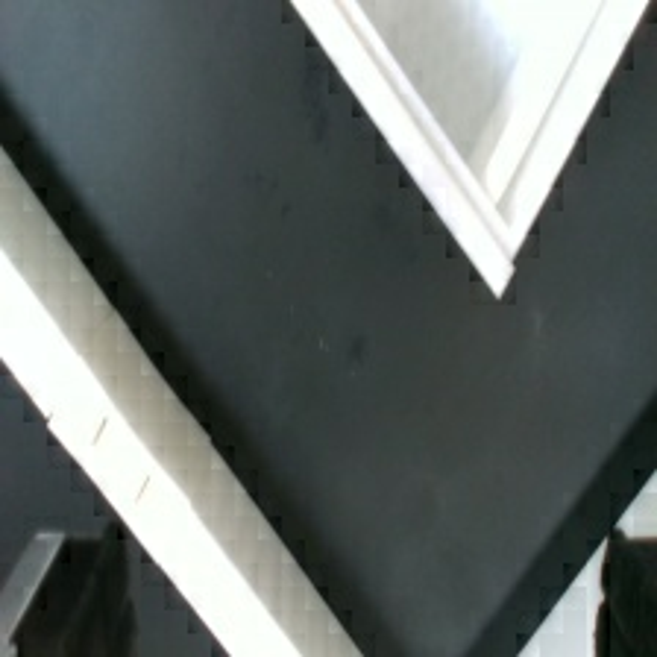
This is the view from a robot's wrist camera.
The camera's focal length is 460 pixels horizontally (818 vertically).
the long white strip @ <133, 441> further than 0.2 meters from cam
Options: Yes | No
-> No
Give the depth of the point at <171, 403> relative to the camera.
Options: 0.197 meters | 0.392 meters | 0.278 meters
-> 0.197 meters
In this image, which is closer: the point at <209, 365> or the point at <482, 200>?
Options: the point at <209, 365> | the point at <482, 200>
-> the point at <482, 200>
Camera-to-point at <124, 312> range?
Options: 0.195 meters | 0.418 meters
-> 0.195 meters
